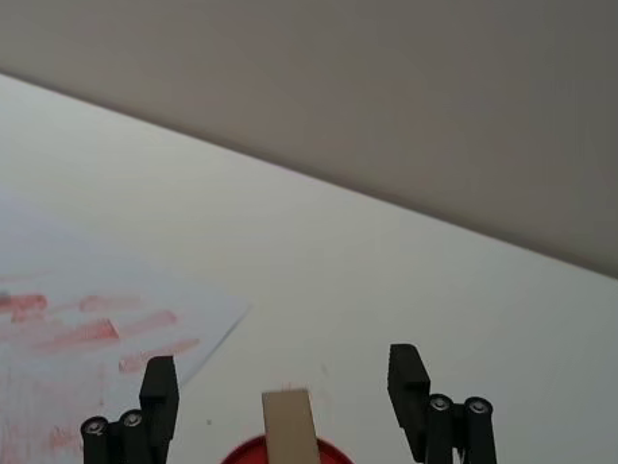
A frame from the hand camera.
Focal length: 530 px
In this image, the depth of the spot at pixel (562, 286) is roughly 0.335 m.
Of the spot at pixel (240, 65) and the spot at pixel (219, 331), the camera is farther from the spot at pixel (240, 65).
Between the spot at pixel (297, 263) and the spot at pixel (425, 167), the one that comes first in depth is the spot at pixel (297, 263).
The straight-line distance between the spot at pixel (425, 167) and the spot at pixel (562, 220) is 0.098 m.
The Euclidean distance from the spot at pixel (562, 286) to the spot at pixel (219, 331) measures 0.211 m.
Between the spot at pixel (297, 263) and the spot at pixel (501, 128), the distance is 0.165 m.
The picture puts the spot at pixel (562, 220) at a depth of 0.375 m.
